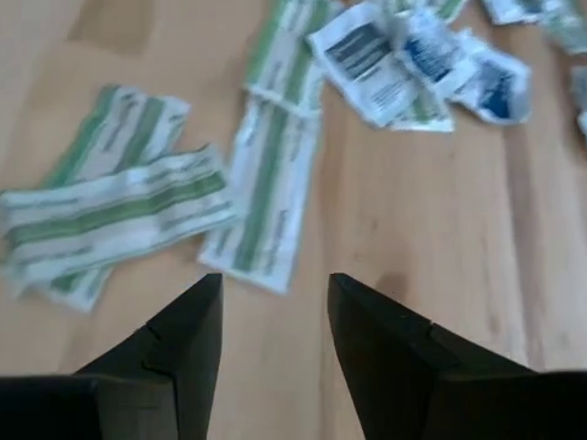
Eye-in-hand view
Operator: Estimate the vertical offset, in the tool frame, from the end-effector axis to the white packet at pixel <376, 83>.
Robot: up 5.1 centimetres
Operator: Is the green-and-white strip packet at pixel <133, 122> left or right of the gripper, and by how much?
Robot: left 5.2 centimetres
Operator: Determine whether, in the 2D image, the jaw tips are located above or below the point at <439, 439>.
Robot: above
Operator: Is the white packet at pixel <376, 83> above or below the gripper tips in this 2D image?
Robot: above
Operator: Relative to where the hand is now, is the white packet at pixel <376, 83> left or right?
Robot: right
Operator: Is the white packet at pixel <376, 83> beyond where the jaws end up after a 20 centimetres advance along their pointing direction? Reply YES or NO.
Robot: NO
